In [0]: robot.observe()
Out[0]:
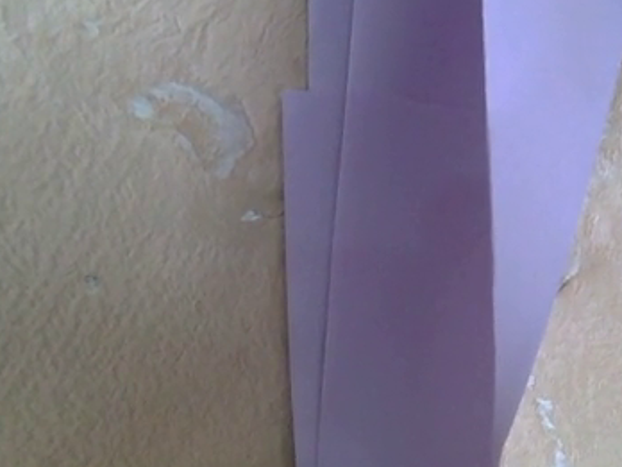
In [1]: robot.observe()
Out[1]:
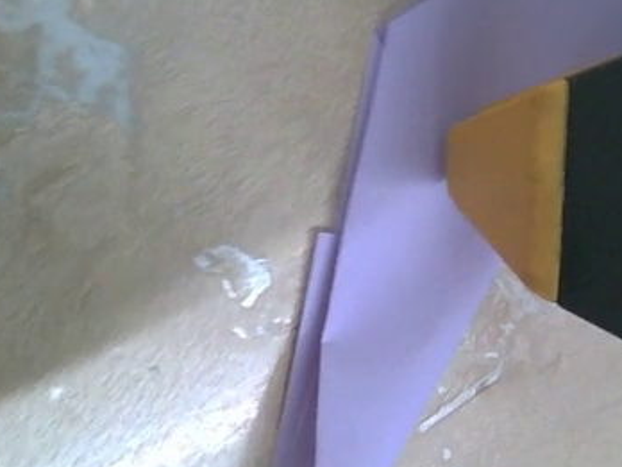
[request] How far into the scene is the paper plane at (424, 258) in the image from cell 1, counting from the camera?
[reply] 0.148 m.
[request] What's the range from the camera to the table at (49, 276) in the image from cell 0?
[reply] 0.081 m.
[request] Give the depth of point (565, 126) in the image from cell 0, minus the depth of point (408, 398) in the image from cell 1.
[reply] -0.050 m.
